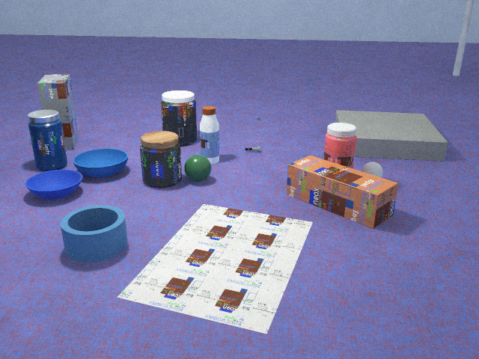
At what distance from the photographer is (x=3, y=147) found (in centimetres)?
116.0

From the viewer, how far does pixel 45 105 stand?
1.095 meters

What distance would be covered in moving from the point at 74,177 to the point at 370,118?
0.773 m

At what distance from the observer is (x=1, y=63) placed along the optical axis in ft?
7.418

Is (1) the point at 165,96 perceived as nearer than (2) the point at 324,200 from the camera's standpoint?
No

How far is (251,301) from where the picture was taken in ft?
2.028

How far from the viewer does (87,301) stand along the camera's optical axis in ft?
2.021

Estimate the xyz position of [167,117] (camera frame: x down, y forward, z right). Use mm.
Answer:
(-155, 1149, -179)

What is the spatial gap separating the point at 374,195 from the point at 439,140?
0.413 meters

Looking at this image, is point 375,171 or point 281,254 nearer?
point 281,254

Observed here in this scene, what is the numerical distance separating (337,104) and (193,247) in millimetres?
1002

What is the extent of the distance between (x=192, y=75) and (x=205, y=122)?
1.034 m

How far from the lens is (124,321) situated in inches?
22.86

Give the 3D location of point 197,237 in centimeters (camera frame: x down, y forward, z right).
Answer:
(9.6, 76.9, -6.9)

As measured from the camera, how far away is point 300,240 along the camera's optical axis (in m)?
0.763

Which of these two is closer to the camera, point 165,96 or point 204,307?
point 204,307

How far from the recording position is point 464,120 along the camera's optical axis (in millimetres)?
1410
